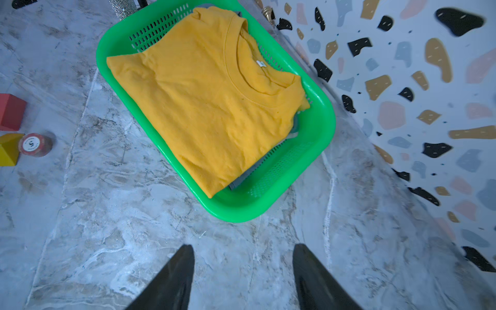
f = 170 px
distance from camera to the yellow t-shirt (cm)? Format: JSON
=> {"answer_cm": 28.8}
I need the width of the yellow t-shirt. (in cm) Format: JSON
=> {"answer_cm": 22.8}
